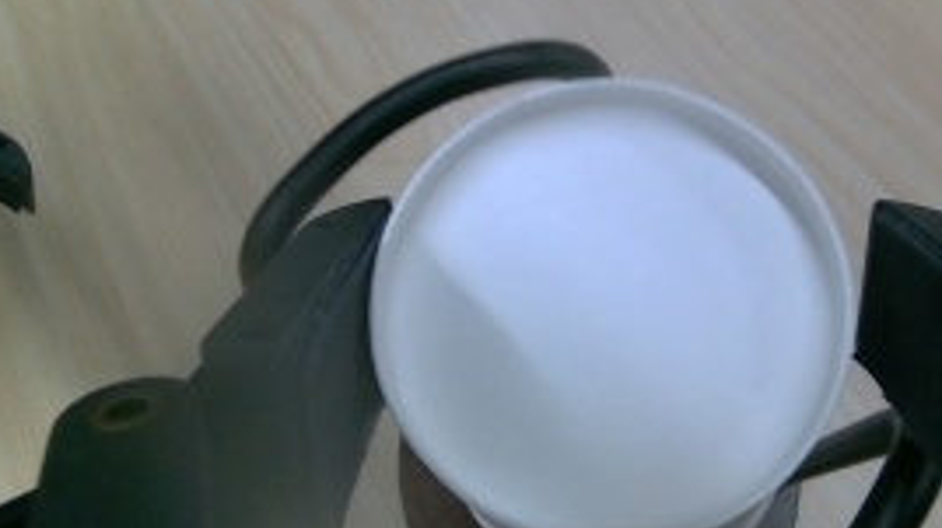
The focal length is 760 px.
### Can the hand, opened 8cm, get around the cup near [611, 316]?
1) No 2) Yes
2

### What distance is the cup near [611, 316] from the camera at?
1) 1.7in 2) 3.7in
2

